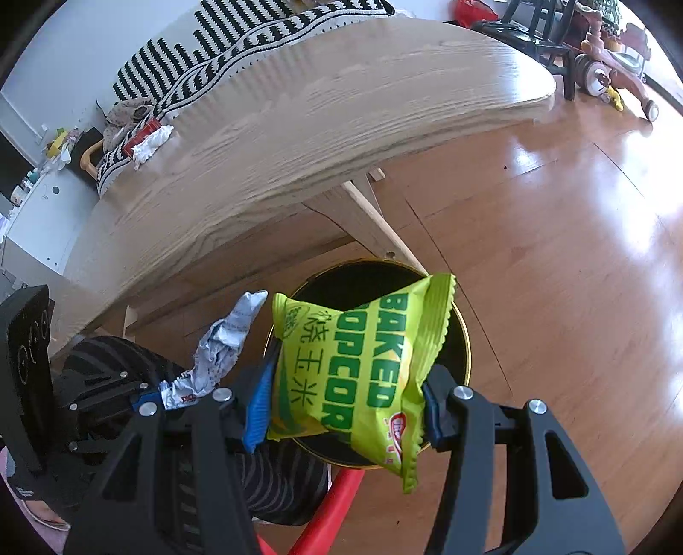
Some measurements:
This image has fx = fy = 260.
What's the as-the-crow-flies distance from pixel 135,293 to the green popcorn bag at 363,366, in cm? approx 22.4 centimetres
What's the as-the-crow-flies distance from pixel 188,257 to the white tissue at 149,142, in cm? approx 40.1 centimetres
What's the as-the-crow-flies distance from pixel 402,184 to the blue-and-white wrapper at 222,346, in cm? approx 69.5 centimetres
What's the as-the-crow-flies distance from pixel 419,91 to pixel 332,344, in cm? approx 18.4 centimetres
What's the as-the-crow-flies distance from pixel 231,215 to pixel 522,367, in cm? approx 57.3 centimetres
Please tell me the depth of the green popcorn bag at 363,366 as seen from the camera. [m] It's about 0.083 metres away.
